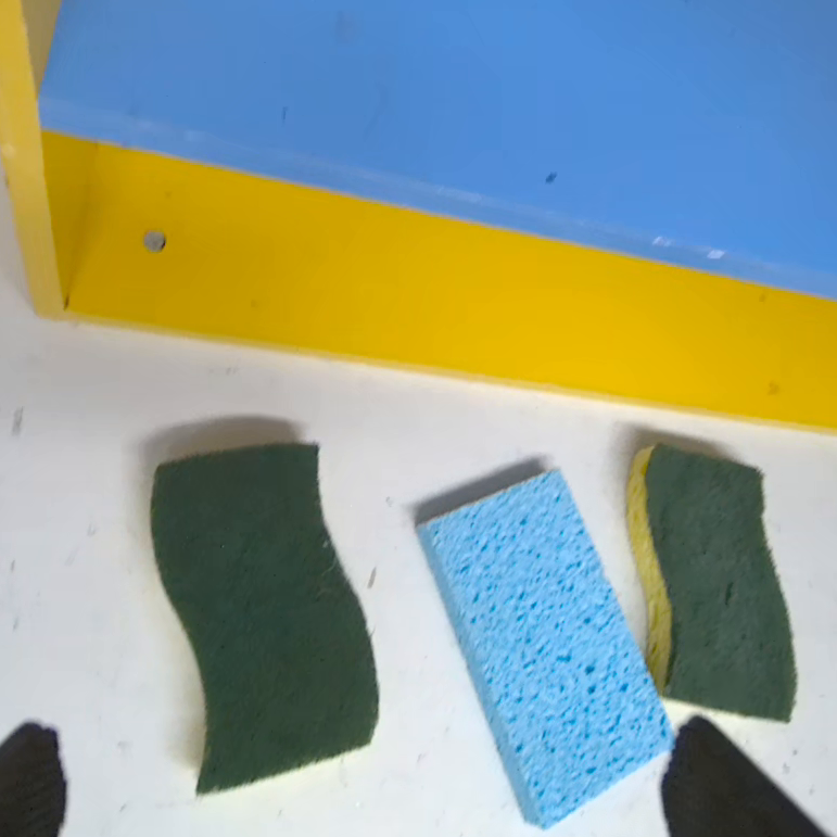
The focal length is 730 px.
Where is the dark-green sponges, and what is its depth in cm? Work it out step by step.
Position in the image: (264, 611)
Edges: (182, 627), (356, 595)
Size in the image = √((356 − 182)² + (627 − 595)²) = 177 px
Actual size ≈ 6.7 cm
Depth = focal length × actual size ÷ size in the image = 730 × 6.7 ÷ 177 = 27.6 cm
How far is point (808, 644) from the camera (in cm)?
37.4
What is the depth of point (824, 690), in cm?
36.8
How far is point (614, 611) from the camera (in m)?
0.330
